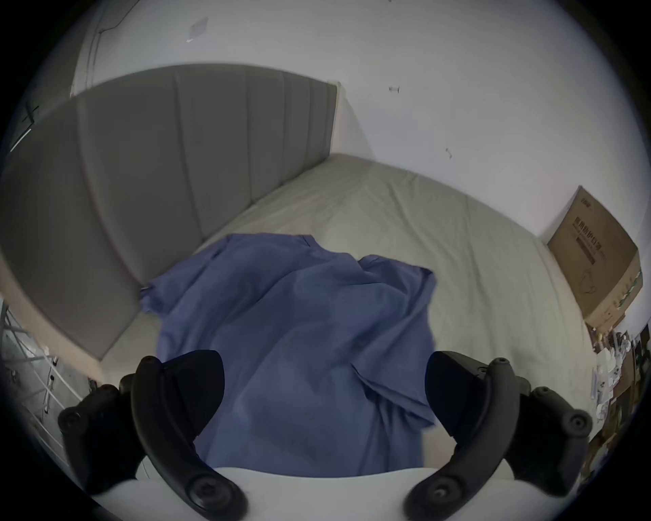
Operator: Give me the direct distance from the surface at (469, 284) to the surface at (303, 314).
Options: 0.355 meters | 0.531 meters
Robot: 0.355 meters
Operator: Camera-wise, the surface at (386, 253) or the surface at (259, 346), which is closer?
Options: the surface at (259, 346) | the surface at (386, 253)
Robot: the surface at (259, 346)
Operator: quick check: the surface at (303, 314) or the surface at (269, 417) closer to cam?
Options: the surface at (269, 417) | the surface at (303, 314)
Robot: the surface at (269, 417)
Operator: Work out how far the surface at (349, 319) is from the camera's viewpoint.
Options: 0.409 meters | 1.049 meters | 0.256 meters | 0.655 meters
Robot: 0.256 meters
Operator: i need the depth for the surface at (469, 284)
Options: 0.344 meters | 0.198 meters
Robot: 0.344 meters
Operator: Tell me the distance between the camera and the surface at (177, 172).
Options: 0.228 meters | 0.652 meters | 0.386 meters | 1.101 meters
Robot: 0.228 meters
